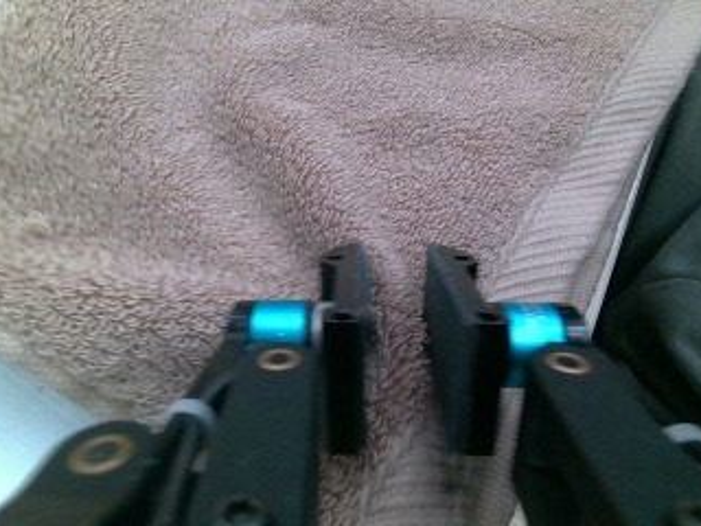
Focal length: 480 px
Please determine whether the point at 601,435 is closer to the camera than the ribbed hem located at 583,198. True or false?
true
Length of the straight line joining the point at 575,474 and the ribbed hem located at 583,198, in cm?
8.8 centimetres
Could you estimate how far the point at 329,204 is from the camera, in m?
Estimated at 0.126 metres.
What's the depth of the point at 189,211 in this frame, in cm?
12.8 centimetres or so.
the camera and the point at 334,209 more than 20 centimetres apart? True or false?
false
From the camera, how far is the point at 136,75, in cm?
16.2 centimetres from the camera.
